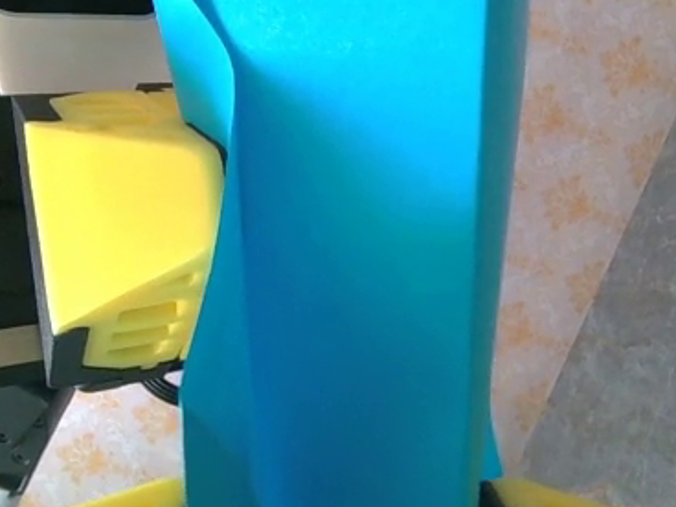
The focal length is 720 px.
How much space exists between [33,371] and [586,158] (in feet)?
2.087

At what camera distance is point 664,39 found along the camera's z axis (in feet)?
2.252

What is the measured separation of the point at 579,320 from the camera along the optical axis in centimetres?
74.2

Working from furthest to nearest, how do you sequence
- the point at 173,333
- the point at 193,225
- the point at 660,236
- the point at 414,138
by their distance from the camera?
the point at 660,236 → the point at 173,333 → the point at 193,225 → the point at 414,138

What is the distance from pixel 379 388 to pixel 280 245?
20 millimetres

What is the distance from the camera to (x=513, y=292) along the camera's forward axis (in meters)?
0.733

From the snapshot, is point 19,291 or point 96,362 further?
point 19,291

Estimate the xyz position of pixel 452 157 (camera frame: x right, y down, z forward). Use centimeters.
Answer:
(1.1, -1.0, 7.1)

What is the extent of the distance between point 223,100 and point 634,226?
61.2 cm

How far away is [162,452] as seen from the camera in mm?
716

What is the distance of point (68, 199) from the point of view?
111 millimetres

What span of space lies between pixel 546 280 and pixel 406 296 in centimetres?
68.9

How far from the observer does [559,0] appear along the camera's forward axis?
2.208ft

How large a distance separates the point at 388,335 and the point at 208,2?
0.050 metres

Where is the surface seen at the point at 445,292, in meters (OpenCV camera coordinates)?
(0.011, 0.004, 0.072)

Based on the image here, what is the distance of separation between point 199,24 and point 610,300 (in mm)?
609

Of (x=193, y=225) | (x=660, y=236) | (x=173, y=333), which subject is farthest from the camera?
(x=660, y=236)

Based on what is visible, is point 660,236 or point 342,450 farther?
point 660,236

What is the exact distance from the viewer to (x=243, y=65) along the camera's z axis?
87mm

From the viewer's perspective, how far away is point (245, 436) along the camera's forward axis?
8.3cm

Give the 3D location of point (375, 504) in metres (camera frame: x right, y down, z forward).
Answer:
(0.004, 0.027, 0.077)

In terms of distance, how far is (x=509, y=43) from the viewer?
0.233 ft

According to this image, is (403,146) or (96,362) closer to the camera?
(403,146)
